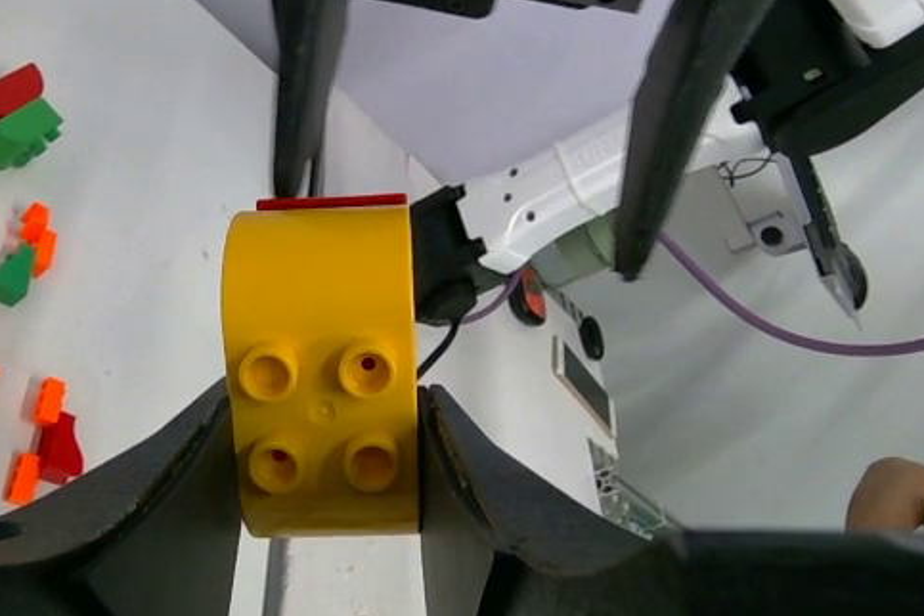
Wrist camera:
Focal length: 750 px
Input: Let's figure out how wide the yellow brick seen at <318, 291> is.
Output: Just about 1.2 inches.
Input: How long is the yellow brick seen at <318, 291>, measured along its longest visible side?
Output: It comes to about 2.2 inches.
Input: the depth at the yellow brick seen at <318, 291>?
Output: 4.8 inches.
